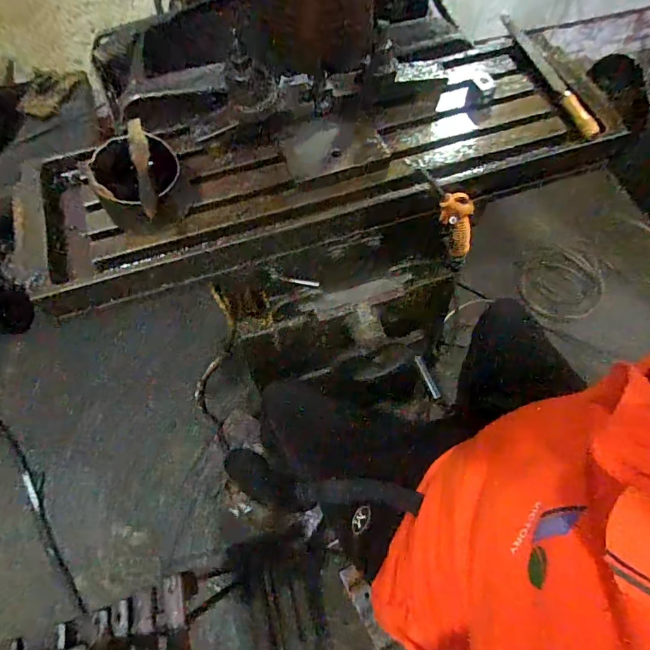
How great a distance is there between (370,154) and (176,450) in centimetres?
111.0

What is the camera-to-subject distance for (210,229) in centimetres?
55.2

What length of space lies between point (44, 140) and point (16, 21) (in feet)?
1.432

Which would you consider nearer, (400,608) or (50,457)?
(400,608)

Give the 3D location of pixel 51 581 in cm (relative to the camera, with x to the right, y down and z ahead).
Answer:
(-75.4, 70.8, 109.7)

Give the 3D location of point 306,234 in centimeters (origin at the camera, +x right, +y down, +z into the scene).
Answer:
(-2.4, -11.6, 57.7)

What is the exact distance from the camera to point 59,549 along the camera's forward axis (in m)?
1.090

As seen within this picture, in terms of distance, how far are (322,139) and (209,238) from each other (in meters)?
0.199

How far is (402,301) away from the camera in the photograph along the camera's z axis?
0.717 m

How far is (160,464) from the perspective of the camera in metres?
1.298

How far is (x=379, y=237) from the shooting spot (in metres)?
0.618

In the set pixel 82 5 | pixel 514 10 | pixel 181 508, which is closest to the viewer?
pixel 181 508

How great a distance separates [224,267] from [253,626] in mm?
959

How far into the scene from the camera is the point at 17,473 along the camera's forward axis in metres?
1.217

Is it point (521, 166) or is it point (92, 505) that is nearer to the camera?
point (521, 166)

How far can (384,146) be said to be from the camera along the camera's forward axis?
597 mm

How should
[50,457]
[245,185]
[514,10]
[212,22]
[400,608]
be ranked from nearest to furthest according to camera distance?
[400,608], [245,185], [212,22], [50,457], [514,10]

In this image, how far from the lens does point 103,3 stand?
1.453 meters

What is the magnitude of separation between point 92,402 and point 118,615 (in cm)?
103.9

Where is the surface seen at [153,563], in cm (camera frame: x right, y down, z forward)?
(-45.3, 63.1, 105.8)

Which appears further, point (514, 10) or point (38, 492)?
point (514, 10)

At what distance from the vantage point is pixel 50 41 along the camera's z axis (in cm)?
151.4

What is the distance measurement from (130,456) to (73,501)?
0.196 meters
